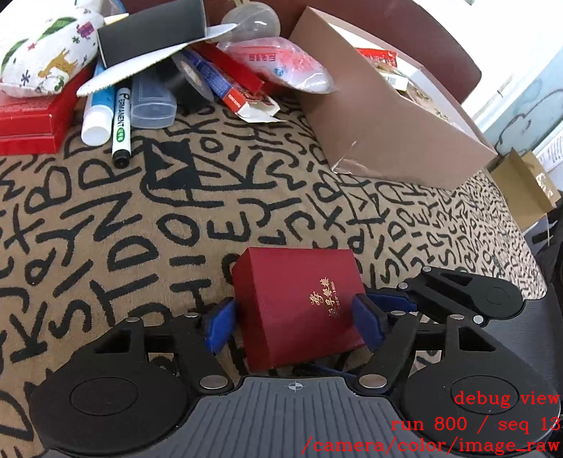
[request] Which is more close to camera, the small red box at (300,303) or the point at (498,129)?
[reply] The small red box at (300,303)
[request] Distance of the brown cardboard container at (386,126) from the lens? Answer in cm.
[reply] Roughly 24.0 cm
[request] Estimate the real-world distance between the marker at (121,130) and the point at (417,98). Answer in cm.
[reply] Roughly 39.3 cm
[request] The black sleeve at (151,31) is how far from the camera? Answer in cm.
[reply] Roughly 17.1 cm
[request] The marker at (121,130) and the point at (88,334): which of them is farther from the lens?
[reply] The marker at (121,130)
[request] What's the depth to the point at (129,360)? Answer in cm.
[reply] Roughly 6.4 cm
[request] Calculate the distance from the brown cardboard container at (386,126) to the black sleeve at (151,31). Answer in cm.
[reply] Roughly 24.1 cm
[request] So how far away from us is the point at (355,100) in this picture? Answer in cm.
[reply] Roughly 25.2 cm
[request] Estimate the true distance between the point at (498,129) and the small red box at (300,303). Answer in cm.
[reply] Roughly 121.7 cm
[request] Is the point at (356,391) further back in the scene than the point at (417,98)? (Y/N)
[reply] N
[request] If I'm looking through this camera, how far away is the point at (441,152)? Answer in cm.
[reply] Roughly 30.0 cm
